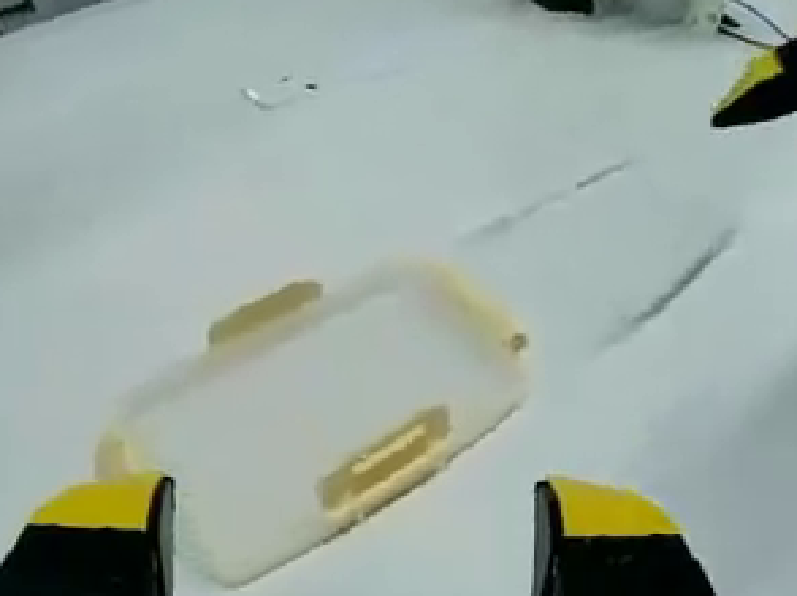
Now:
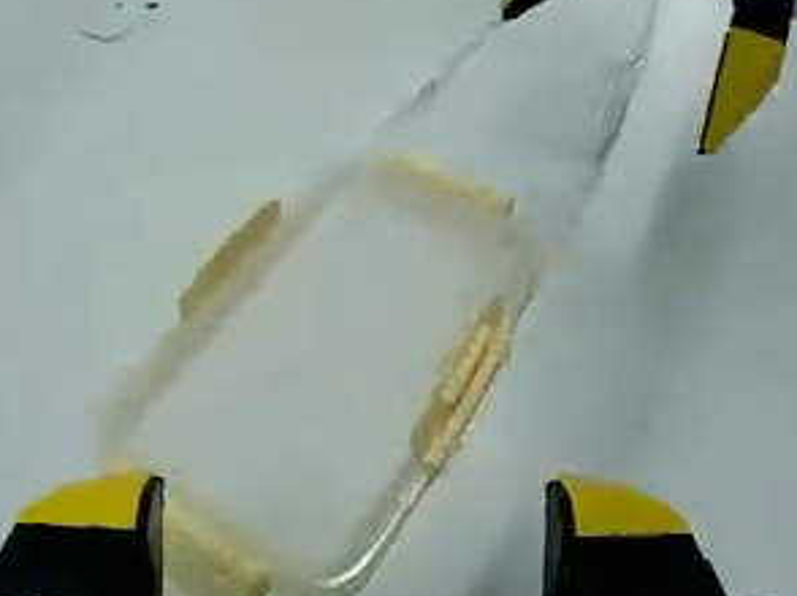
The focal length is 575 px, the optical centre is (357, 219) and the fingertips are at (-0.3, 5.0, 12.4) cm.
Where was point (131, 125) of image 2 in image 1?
[251, 186]
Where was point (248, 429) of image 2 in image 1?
[223, 444]
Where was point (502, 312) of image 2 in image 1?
[447, 423]
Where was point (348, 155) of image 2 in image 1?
[403, 258]
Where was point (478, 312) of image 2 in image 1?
[416, 413]
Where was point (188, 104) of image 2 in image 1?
[303, 181]
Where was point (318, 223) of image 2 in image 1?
[358, 308]
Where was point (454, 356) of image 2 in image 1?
[382, 441]
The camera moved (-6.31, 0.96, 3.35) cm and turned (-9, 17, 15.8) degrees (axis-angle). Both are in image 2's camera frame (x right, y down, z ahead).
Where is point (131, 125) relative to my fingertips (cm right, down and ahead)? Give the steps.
Same point in image 1: (251, 186)
Lens distortion: too large to triangulate
Depth ~ 31.5 cm
Right of the camera ~ -13.2 cm
Down from the camera ~ -5.5 cm
From the fingertips = (right, down, depth) - fingertips = (-13.2, -5.5, 31.5) - (-0.3, 5.0, 12.4) = (-12.9, -10.5, 19.1) cm
Between the fingers? no
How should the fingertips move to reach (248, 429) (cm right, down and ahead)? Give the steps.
Same point in image 1: (223, 444)
Lens distortion: large, but it has little effect on this depth
Without the rotation = (223, 444) rotated by (9, -17, -15.8) degrees = (100, 416)
Parallax in x = 100 - 248 = -148 px
Pixels from centre = 100 - 357 = -257 px
Depth = (focal length * move right - pixels from centre * move ahead) / parallax = (575 * (-6.31) - (-257) * 3.35) / (-148) = (-3628.25 - (-860.95)) / (-148) = -2767.3 / (-148) = 18.7 cm
Right of the camera ~ -3.8 cm
Down from the camera ~ 7.3 cm
From the fingertips = (right, down, depth) - fingertips = (-3.8, 7.3, 18.7) - (-0.3, 5.0, 12.4) = (-3.5, 2.3, 6.3) cm
Between the fingers? no
